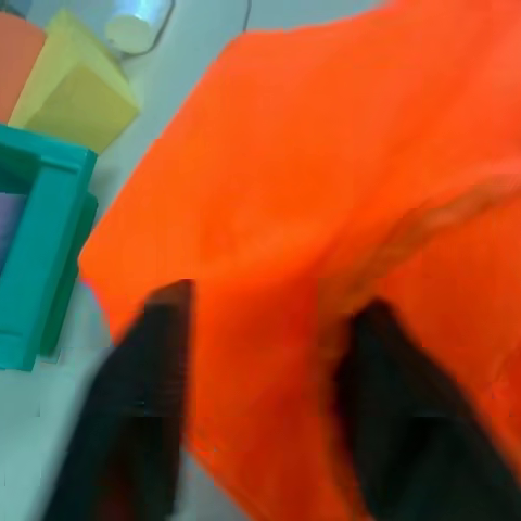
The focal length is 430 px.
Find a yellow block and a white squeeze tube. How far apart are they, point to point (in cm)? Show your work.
Yellow block: at (77, 98), depth ≈ 27.7 cm
White squeeze tube: at (135, 22), depth ≈ 29.8 cm
Offset in the image plane ≈ 7.1 cm
Depth offset = 29.8 − 27.7 = 2.1 cm
Straight-line distance = √(offset in the image plane² + depth offset²) = √(7.1² + 2.1²) = 7.4 cm
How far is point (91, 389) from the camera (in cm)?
6.7
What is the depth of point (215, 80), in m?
0.214
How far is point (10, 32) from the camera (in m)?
0.296
